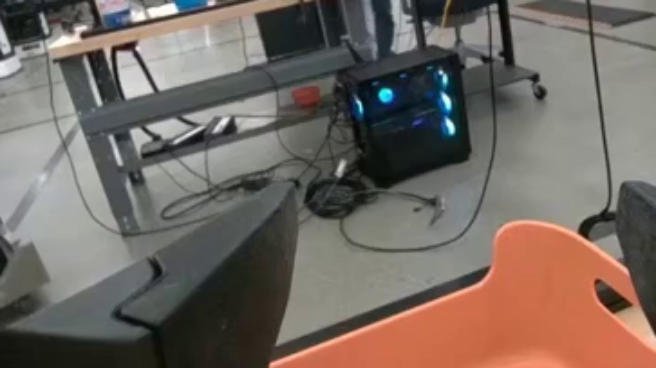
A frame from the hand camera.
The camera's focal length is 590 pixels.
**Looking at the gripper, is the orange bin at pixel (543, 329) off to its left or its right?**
Right.

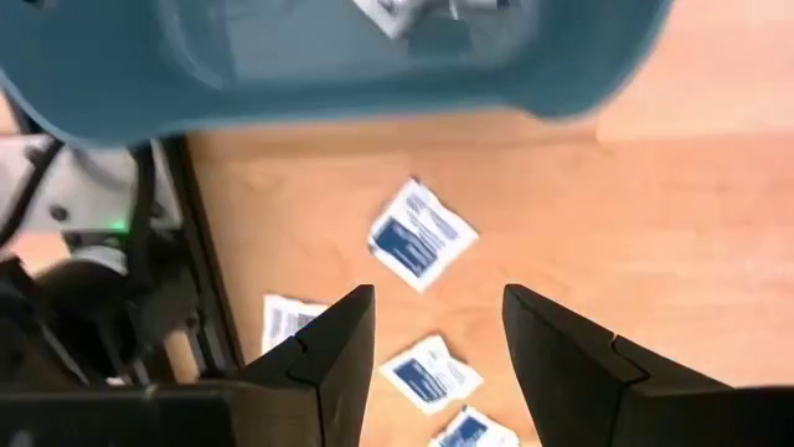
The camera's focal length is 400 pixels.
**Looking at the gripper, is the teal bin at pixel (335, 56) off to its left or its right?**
Left.

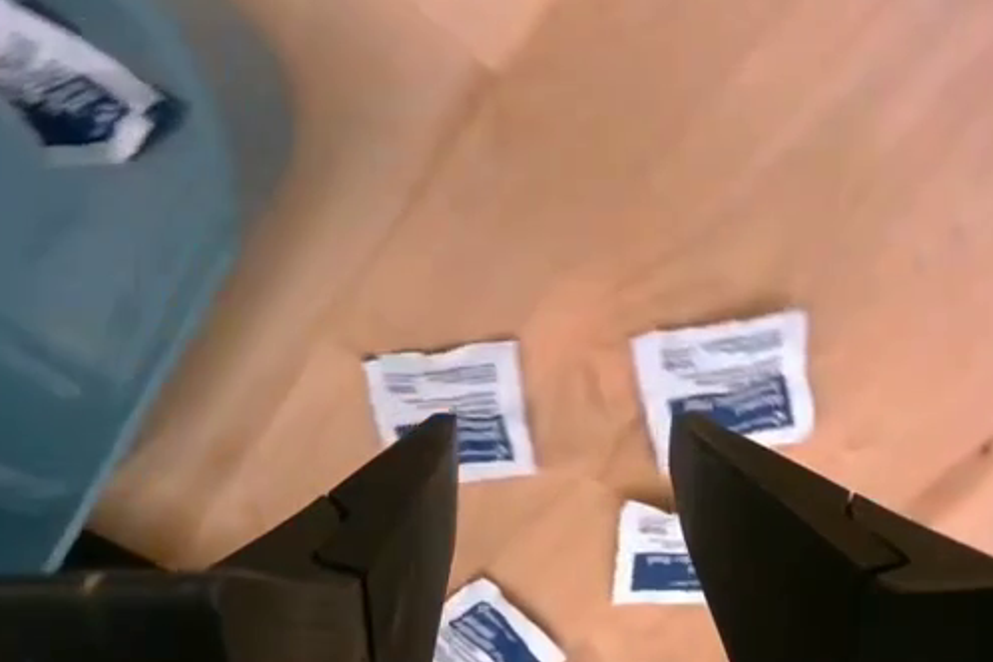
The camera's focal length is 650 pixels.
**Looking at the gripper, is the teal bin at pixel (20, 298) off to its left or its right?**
Left.

